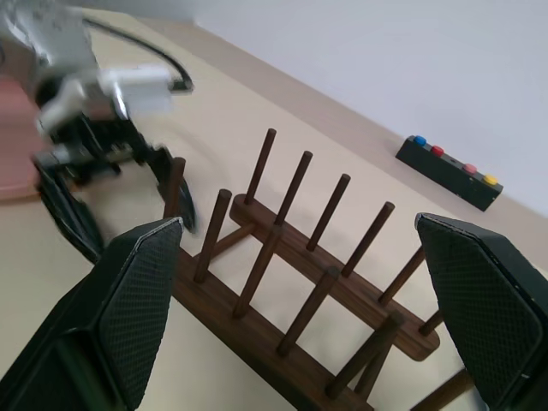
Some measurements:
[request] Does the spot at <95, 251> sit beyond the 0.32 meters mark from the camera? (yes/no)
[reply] no
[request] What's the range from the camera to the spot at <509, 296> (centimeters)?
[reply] 6.4 centimeters
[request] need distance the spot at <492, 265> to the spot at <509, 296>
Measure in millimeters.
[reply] 7 millimeters
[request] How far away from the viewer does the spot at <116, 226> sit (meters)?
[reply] 0.254 meters
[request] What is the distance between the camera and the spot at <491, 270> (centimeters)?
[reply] 6.9 centimeters
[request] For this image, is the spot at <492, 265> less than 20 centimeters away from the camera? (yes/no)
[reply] yes
